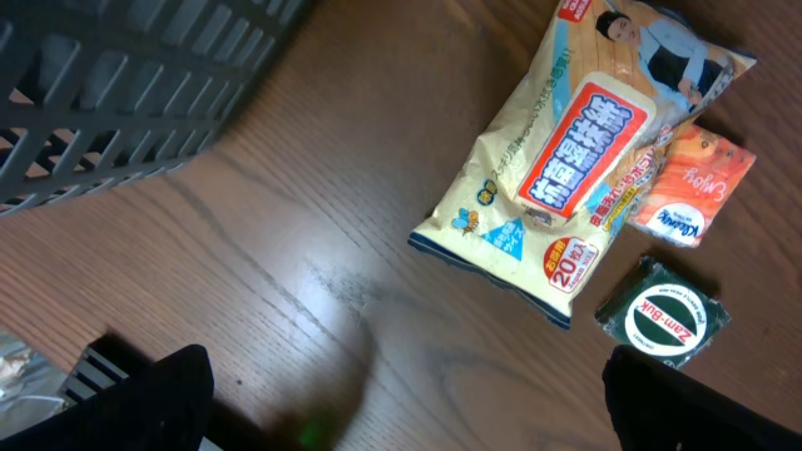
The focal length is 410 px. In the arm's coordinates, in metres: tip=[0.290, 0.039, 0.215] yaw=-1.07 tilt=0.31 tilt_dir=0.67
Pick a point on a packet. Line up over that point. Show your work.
Packet: pixel (708, 163)
Going straight down, the gripper lands at: (417, 233)
Error right in the picture ~ 0.190 m
Error up in the picture ~ 0.052 m
Picture right, in the arm's axes = (cos(yaw), sin(yaw)) = (cos(-1.07), sin(-1.07)) = (0.480, -0.877)
Picture up, in the arm's axes = (-sin(yaw), cos(yaw)) = (0.877, 0.480)
Move = error right * picture right + error up * picture up = 0.190 * (0.480, -0.877) + 0.052 * (0.877, 0.480) = (0.137, -0.142) m
Target = tip + move = (0.290, 0.039) + (0.137, -0.142) = (0.427, -0.103) m
Distance to move = sqrt(0.137**2 + (-0.142)**2) = 0.197 m
Lined up already (within 0.02 m)? 0.197 >= 0.02, so no
